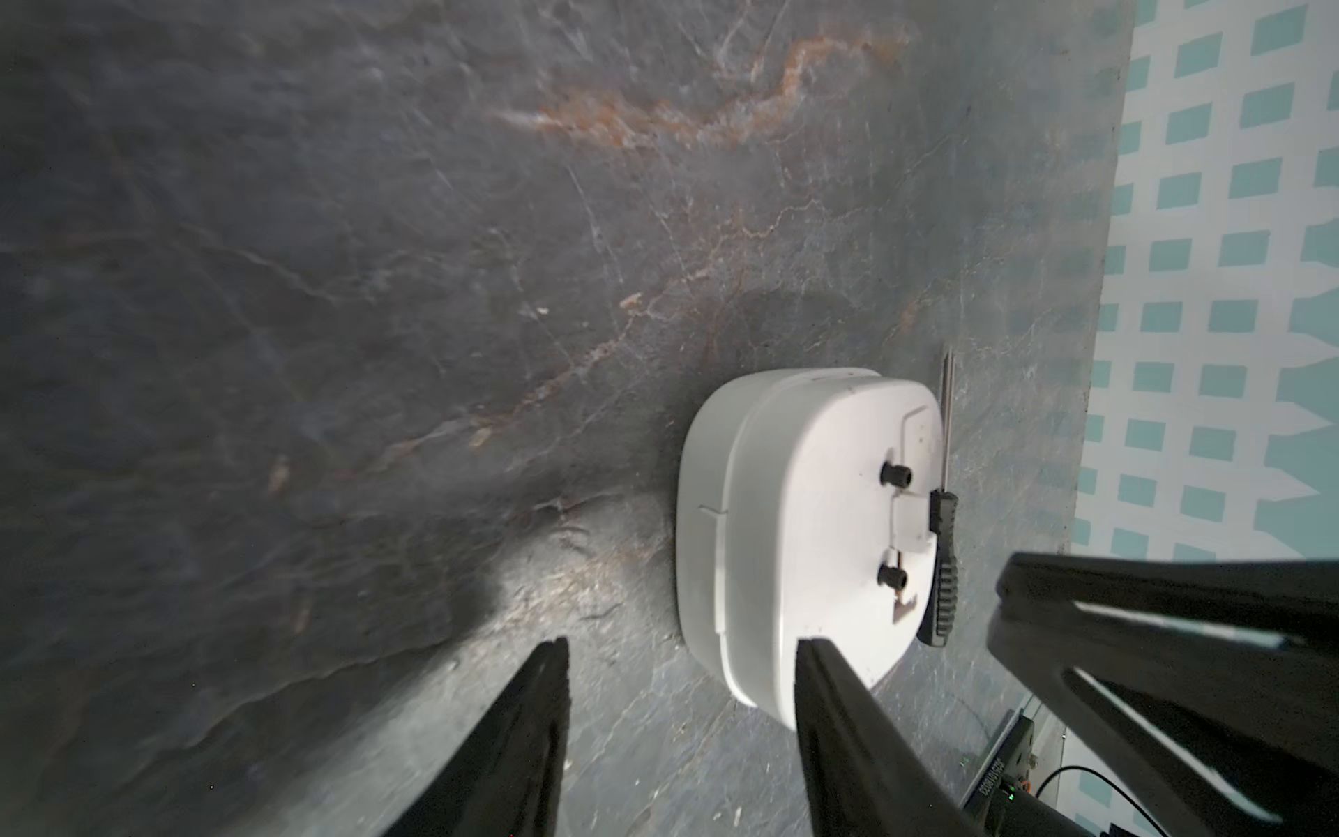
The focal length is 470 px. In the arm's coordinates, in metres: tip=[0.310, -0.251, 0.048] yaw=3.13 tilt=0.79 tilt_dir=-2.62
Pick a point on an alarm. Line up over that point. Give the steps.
Alarm: at (797, 522)
Spot straight below the gripper: (590, 605)
Error right in the picture ≈ 0.033 m
Error up in the picture ≈ 0.023 m
Picture right, in the arm's axes = (cos(yaw), sin(yaw)) = (cos(3.13), sin(3.13)) = (-1.000, 0.012)
Picture up, in the arm's axes = (-sin(yaw), cos(yaw)) = (-0.012, -1.000)
Move = error right * picture right + error up * picture up = 0.033 * (-1.000, 0.012) + 0.023 * (-0.012, -1.000) = (-0.033, -0.023) m
Goal = tip + move = (0.310, -0.251) + (-0.033, -0.023) = (0.277, -0.274) m
Length of the move = sqrt((-0.033)^2 + (-0.023)^2) = 0.040 m
Lined up to begin with (within 0.02 m)? 0.040 >= 0.02, so no
